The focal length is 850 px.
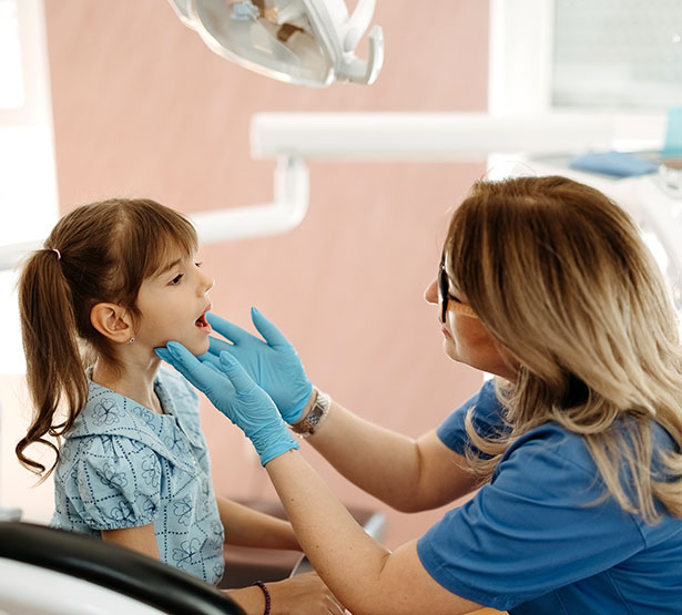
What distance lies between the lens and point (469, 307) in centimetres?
112

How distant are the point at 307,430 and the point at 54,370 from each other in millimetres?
479

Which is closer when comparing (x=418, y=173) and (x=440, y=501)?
(x=440, y=501)

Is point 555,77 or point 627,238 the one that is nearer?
point 627,238

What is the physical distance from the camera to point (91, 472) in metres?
1.13

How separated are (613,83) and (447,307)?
5.68 ft

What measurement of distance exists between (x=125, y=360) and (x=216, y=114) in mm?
1604

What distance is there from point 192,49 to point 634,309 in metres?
2.01

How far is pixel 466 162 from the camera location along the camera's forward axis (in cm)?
256

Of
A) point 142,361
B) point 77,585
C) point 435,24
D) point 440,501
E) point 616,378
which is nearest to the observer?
point 77,585

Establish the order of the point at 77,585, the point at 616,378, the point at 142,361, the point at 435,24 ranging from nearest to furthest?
the point at 77,585 → the point at 616,378 → the point at 142,361 → the point at 435,24

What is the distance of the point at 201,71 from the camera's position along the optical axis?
268 centimetres

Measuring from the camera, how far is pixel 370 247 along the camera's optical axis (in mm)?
2680

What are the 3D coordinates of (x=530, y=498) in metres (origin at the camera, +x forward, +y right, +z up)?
(1.01, 0.23, -0.23)

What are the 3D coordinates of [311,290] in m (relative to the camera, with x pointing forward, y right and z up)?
(2.75, -0.10, 0.05)

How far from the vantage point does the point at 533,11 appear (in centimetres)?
256

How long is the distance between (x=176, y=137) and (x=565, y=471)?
205cm

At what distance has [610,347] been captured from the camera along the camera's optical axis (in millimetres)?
1035

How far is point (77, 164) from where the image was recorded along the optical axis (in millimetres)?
2795

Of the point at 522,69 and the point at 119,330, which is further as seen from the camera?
the point at 522,69

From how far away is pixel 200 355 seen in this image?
4.22 ft

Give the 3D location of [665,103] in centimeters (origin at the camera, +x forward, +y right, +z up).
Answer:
(258, 99, 62)

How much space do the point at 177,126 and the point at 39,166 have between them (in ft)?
1.72
